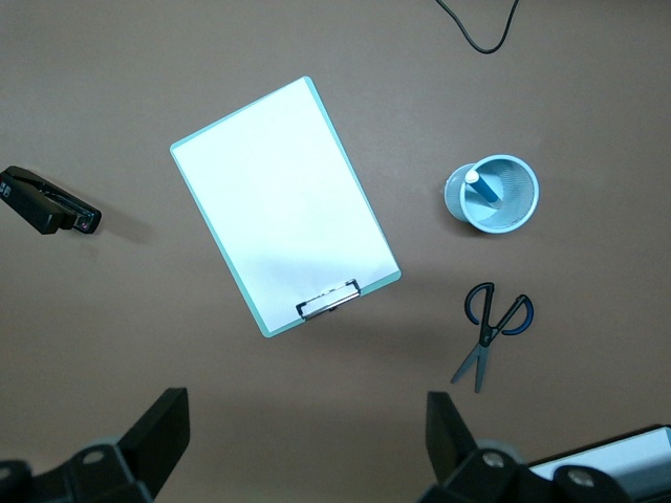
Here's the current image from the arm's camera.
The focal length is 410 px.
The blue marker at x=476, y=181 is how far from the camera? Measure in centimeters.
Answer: 48.1
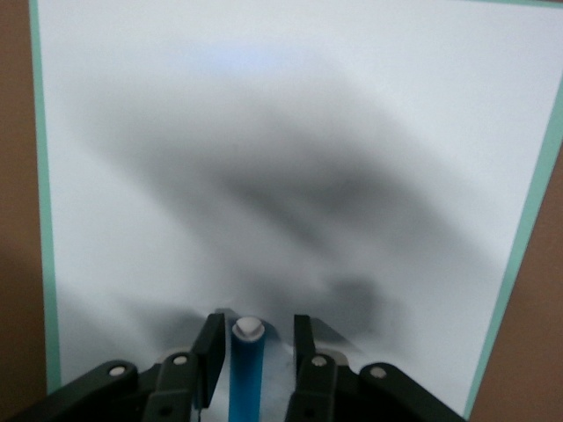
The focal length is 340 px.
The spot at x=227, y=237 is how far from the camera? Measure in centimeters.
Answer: 15.6
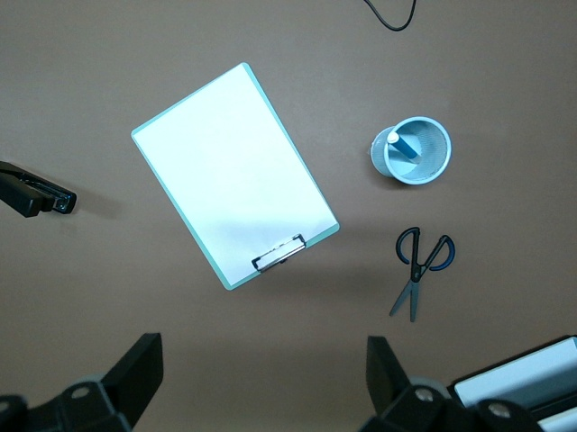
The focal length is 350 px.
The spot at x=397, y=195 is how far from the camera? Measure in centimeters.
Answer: 56.9
